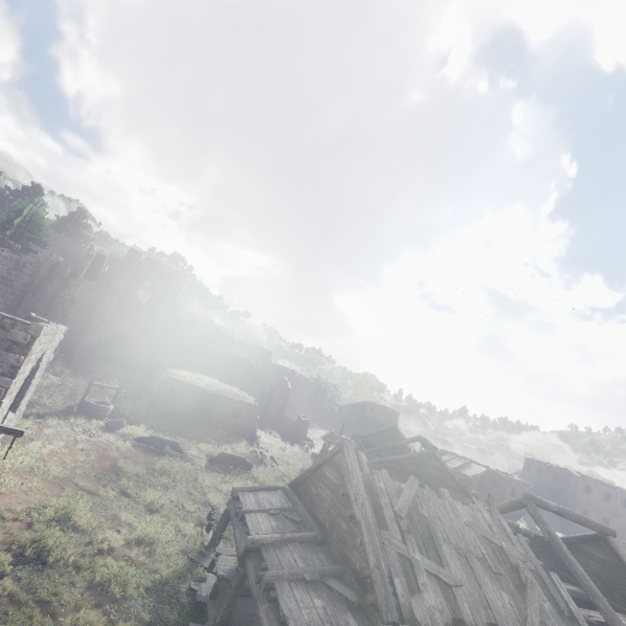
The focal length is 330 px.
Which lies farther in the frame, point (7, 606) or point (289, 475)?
point (289, 475)

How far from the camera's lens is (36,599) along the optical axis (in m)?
8.83

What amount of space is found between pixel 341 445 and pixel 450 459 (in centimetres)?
3775

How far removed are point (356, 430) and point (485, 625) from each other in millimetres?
72524

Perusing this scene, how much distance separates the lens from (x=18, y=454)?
14387mm

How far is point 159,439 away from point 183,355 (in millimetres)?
14666

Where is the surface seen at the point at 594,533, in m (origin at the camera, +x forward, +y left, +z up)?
(16.13, -13.45, -10.60)

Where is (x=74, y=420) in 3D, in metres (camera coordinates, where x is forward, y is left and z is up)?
(19.99, 14.36, -6.51)

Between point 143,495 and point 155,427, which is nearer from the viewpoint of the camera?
point 143,495

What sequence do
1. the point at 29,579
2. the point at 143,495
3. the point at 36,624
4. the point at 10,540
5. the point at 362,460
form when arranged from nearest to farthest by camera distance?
the point at 36,624 → the point at 29,579 → the point at 10,540 → the point at 143,495 → the point at 362,460

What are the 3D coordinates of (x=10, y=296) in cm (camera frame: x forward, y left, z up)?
(2758, 2512, 128)

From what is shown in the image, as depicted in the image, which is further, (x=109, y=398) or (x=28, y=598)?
(x=109, y=398)

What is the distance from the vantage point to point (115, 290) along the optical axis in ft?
105

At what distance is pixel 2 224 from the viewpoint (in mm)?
36422

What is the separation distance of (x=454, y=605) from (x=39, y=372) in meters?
19.7

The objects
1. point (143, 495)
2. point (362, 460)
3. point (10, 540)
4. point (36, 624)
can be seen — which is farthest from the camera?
point (362, 460)

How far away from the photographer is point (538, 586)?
10705 mm

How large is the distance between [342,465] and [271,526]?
3.42 meters

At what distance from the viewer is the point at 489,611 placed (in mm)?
9348

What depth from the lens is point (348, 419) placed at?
77.6 m

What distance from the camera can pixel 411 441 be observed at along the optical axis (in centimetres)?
2965

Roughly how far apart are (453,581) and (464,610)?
652mm

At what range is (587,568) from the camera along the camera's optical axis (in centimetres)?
1582
